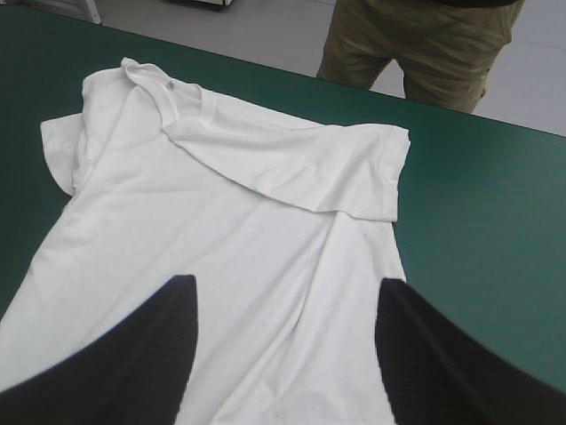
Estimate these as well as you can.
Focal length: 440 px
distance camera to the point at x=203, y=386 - 45.8 centimetres.
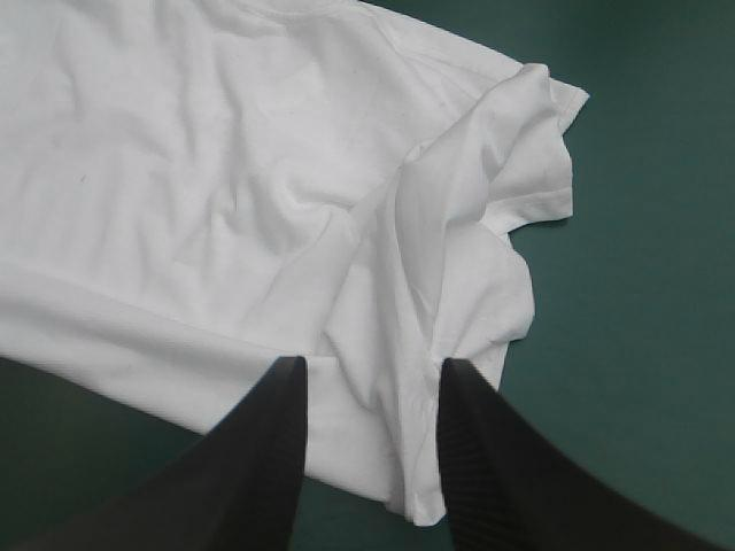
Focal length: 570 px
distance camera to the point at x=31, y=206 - 38.8 centimetres.
